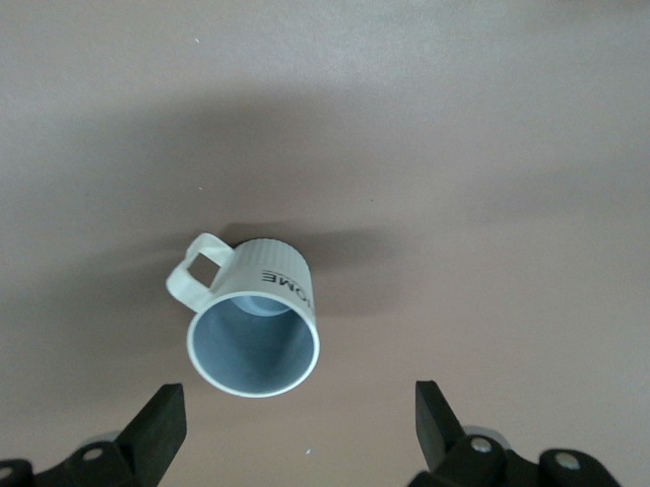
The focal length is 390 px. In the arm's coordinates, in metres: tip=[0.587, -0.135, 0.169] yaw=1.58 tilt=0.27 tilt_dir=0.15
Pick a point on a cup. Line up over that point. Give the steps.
Cup: pixel (254, 345)
Spot straight below the gripper: (303, 237)
Error right in the picture ≈ -0.042 m
Error up in the picture ≈ -0.076 m
Picture right, in the arm's axes = (cos(yaw), sin(yaw)) = (cos(1.58), sin(1.58)) = (-0.009, 1.000)
Picture up, in the arm's axes = (-sin(yaw), cos(yaw)) = (-1.000, -0.009)
Move = error right * picture right + error up * picture up = -0.042 * (-0.009, 1.000) + (-0.076) * (-1.000, -0.009) = (0.076, -0.041) m
Target = tip + move = (0.587, -0.135) + (0.076, -0.041) = (0.663, -0.176) m
Distance to move = sqrt(0.076^2 + (-0.041)^2) = 0.086 m
Lined up already (within 0.02 m)? 0.086 >= 0.02, so no
